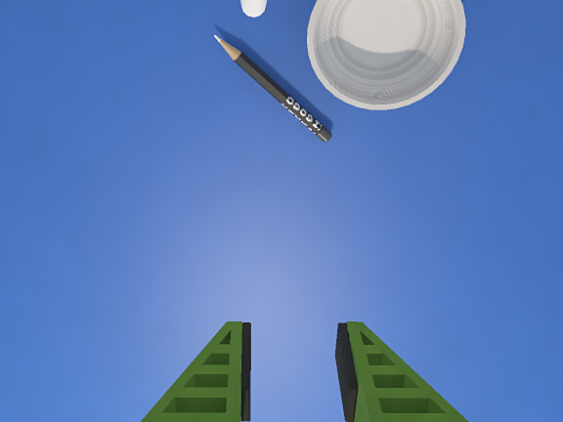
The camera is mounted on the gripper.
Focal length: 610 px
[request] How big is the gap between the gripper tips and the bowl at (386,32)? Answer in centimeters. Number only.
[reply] 20.9
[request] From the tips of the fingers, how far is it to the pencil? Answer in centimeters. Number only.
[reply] 20.0
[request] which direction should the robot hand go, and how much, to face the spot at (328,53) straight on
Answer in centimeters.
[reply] right: 2.8, up: 1.1
